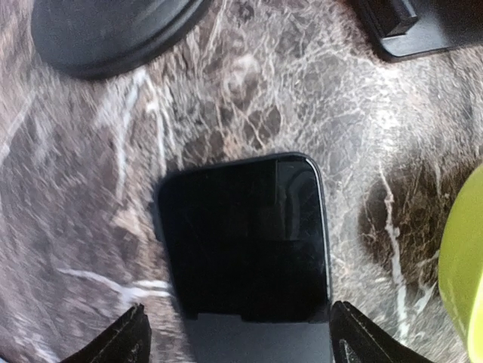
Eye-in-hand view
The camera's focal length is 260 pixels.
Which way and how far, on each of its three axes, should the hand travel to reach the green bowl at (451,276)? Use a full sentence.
To bring the fingertips to the green bowl at (451,276), the gripper must move 89 mm right, 19 mm up and 7 mm back.
